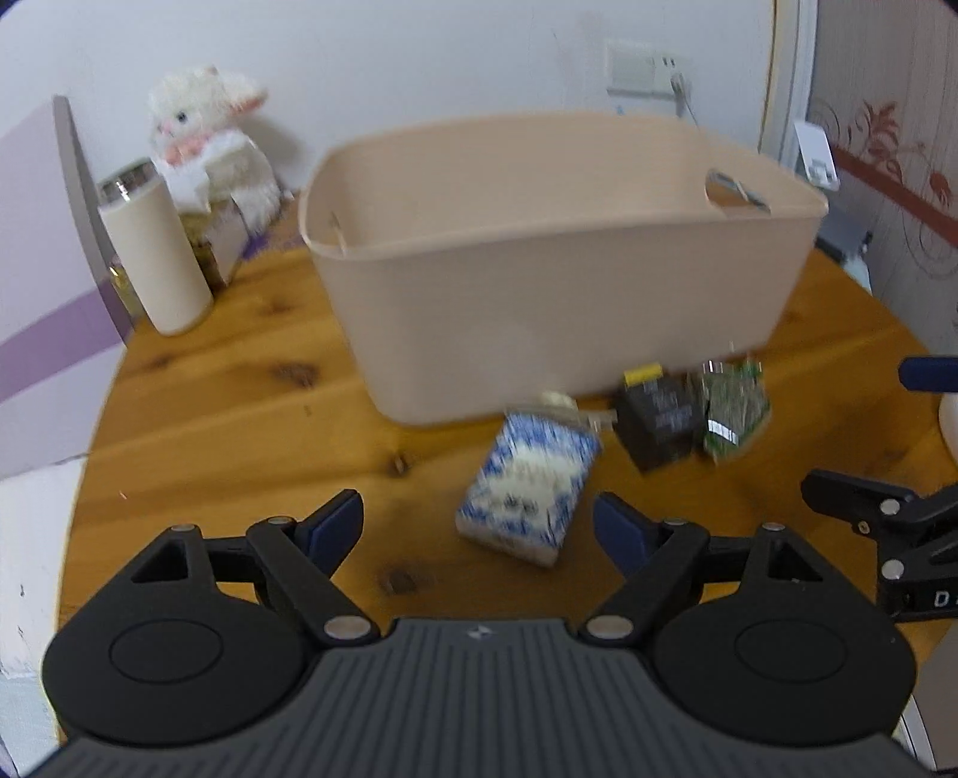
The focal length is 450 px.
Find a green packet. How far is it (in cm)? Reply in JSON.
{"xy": [735, 407], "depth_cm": 21.1}
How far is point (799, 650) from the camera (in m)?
0.04
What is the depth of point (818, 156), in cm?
48.5
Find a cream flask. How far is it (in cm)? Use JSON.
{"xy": [154, 249], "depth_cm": 28.1}
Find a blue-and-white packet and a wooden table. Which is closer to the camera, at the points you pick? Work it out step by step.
Blue-and-white packet: pixel (527, 494), depth ≈ 19.4 cm
Wooden table: pixel (228, 419), depth ≈ 26.5 cm
Compare the depths: 19.4 < 26.5
Answer: blue-and-white packet
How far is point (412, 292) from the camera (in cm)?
17.1
